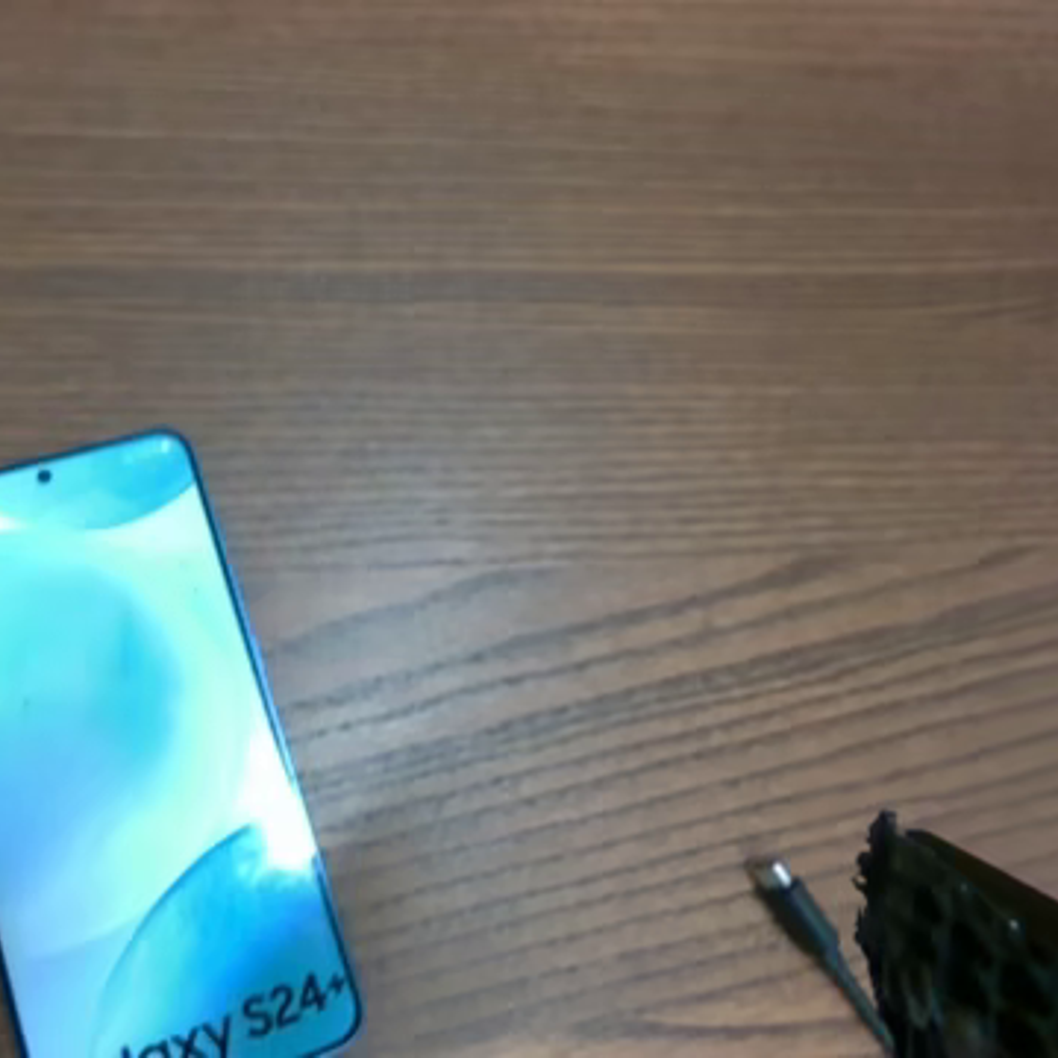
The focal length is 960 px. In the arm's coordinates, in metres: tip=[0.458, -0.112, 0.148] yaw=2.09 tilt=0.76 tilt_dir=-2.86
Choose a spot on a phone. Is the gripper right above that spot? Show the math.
Phone: pixel (142, 841)
Where the gripper would land: (280, 828)
Gap right in the picture ≈ -0.033 m
Gap up in the picture ≈ -0.003 m
Picture right, in the arm's axes = (cos(yaw), sin(yaw)) = (cos(2.09), sin(2.09)) = (-0.496, 0.868)
Picture up, in the arm's axes = (-sin(yaw), cos(yaw)) = (-0.868, -0.496)
Move = gap right × picture right + gap up × picture up = -0.033 × (-0.496, 0.868) + (-0.003) × (-0.868, -0.496) = (0.019, -0.027) m
Target = tip + move = (0.458, -0.112) + (0.019, -0.027) = (0.477, -0.139) m
Distance to move = √(0.019² + (-0.027)²) = 0.033 m
Lined up (within 0.02 m)? 0.033 ≥ 0.02, so no
